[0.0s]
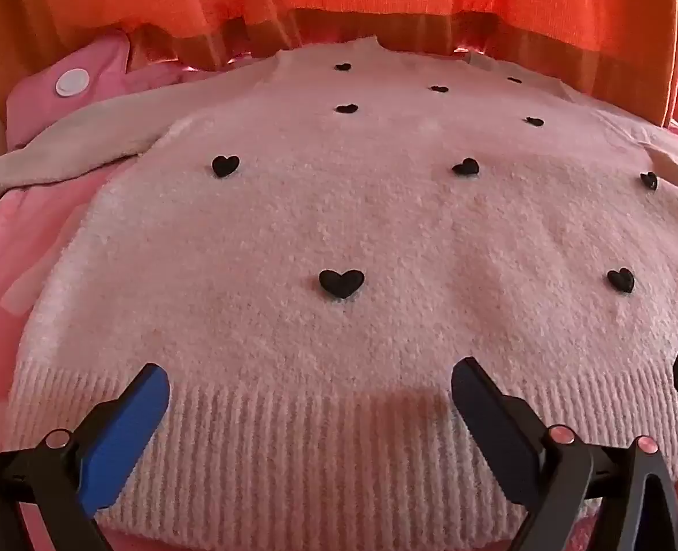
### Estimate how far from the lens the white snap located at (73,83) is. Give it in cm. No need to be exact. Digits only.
33

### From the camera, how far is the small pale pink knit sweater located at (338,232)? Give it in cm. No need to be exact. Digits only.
19

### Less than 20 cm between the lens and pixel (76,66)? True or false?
False

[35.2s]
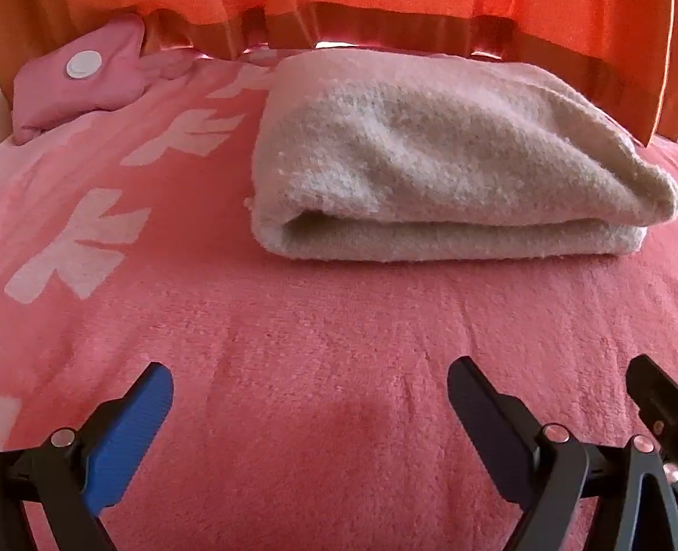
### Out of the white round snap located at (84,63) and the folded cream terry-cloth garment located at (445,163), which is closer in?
folded cream terry-cloth garment

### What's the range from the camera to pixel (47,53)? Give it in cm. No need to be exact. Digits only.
35

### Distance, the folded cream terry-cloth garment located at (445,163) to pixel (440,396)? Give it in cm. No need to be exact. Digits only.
11

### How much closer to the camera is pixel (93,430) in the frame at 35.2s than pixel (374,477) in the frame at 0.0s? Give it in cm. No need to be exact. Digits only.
4

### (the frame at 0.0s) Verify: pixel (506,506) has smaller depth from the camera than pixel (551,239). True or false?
True

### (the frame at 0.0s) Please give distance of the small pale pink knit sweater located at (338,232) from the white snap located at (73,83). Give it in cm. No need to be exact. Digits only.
46

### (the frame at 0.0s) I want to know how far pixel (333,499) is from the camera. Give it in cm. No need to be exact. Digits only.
10

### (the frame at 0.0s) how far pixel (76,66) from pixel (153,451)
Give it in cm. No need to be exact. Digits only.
52

